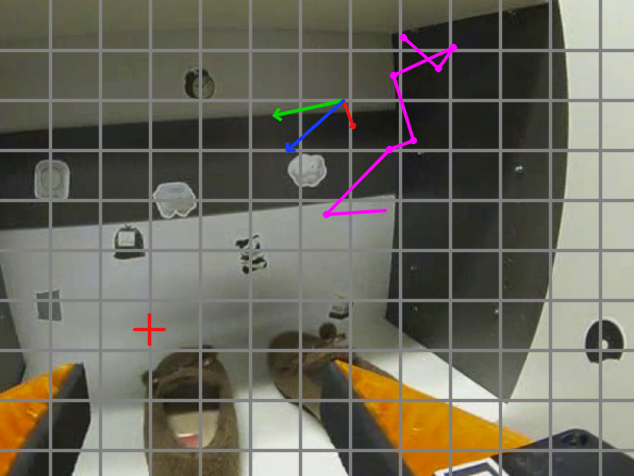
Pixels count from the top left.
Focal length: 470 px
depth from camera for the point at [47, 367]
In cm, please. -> 49.8 centimeters.
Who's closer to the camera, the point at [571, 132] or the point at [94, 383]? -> The point at [571, 132].
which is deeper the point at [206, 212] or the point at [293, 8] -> The point at [206, 212].
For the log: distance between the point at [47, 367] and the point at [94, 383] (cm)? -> 8.5 centimeters.
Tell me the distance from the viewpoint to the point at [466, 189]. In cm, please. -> 48.2 centimeters.
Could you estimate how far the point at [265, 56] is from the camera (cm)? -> 48.8 centimeters.
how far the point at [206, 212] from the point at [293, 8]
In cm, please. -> 27.5 centimeters.
